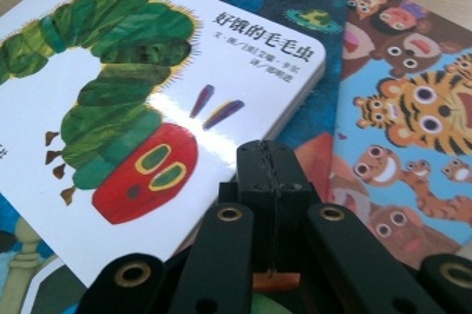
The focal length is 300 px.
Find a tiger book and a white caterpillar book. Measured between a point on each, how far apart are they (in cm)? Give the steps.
Tiger book: pixel (432, 157), depth ~ 11.6 cm
White caterpillar book: pixel (112, 89), depth ~ 12.4 cm
Difference in the image plane ~ 13.0 cm
Depth difference = 12.4 - 11.6 = 0.8 cm
Total distance = sqrt(difference in the image plane**2 + depth difference**2) = sqrt(13.0**2 + 0.8**2) = 13.0 cm
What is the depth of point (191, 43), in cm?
13.1
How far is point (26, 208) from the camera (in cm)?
12.1
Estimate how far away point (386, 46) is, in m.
0.146
